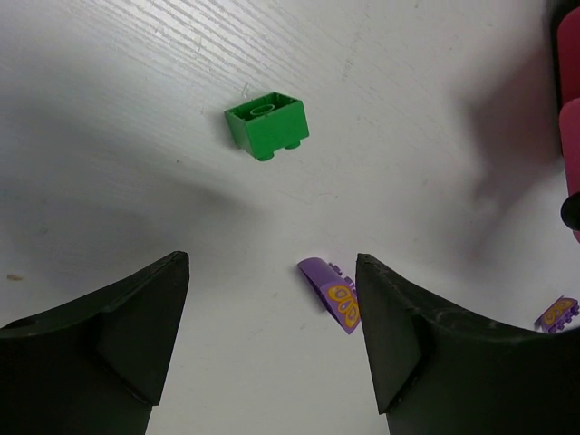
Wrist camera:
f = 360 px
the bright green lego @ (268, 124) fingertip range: 6.7 cm.
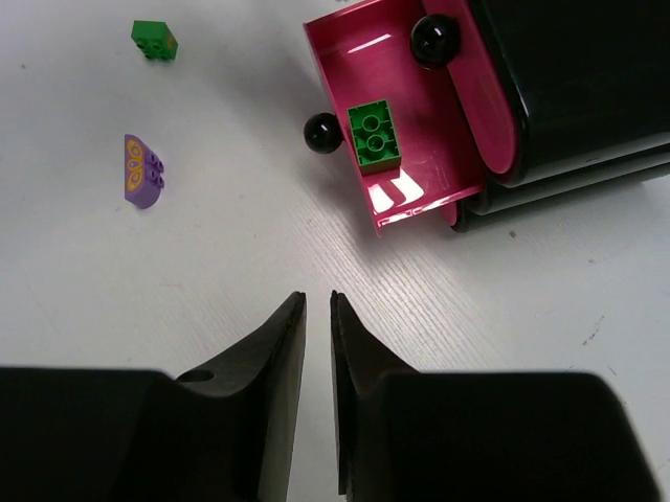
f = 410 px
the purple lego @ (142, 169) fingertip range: 29.4 cm.
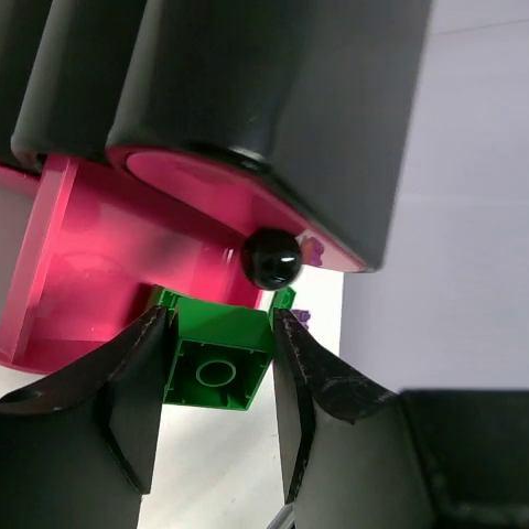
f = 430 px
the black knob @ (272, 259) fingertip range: 5.7 cm.
